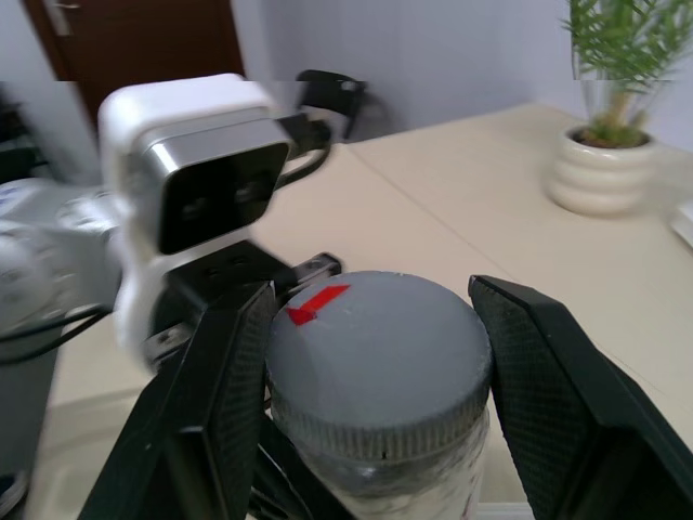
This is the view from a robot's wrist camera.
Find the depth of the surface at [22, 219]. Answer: roughly 17.8 centimetres
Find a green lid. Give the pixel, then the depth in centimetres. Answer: This image doesn't seem to have a green lid in it.
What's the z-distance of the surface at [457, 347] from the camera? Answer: roughly 8.4 centimetres
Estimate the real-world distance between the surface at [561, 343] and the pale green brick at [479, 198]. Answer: I'd need a view that shows the pale green brick, and this one doesn't.
